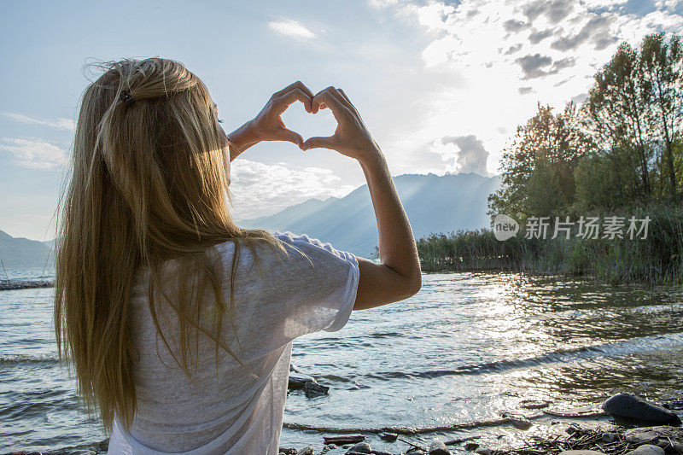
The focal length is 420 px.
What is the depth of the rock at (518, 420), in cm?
317.2
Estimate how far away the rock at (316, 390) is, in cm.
411.3
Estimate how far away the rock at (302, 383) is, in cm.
434.0
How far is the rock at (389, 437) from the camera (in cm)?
300.8
